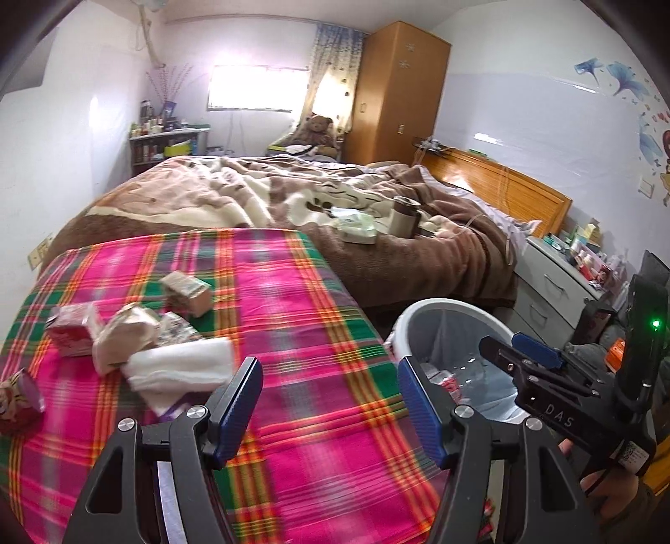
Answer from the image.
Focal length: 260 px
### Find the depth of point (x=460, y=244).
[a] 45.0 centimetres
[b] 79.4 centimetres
b

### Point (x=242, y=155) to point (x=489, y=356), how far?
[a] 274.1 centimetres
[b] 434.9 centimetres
a

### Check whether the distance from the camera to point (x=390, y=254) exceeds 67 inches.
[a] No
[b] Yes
a

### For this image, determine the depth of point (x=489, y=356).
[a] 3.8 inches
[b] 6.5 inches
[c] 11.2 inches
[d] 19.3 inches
b

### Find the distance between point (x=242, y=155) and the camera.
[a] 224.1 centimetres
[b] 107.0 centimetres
a

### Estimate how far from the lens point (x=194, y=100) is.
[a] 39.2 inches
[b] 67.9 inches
b

